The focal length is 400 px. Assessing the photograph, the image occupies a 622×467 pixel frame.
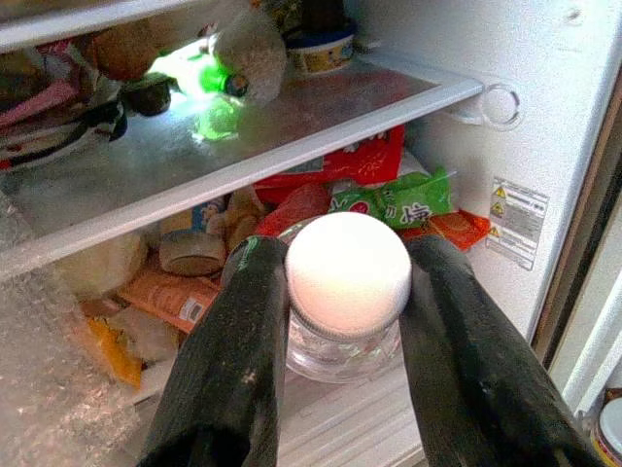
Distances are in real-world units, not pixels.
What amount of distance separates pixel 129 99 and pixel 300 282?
0.560 meters

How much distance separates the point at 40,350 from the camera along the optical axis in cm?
27.2

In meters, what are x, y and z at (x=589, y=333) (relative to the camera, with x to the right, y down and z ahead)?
(0.318, 0.118, 0.452)

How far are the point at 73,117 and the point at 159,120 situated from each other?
106 millimetres

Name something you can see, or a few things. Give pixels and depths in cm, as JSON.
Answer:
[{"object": "white lid", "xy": [347, 286], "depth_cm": 8.4}]

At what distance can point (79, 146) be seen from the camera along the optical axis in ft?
1.650

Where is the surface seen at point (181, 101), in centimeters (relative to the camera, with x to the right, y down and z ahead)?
(-19.7, -19.1, 58.5)

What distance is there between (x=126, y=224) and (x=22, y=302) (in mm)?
97

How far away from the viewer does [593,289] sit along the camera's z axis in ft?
1.386

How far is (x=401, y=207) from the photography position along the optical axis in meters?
0.464

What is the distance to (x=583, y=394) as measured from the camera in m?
0.500

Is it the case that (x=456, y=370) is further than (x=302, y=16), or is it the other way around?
(x=302, y=16)

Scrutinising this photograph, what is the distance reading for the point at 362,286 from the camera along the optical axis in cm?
8.4

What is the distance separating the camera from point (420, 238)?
9.8 cm

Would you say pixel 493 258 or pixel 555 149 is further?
pixel 493 258

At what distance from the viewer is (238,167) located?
37.8 centimetres

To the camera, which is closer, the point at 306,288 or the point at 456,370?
the point at 456,370

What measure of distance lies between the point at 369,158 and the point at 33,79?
42.7 cm
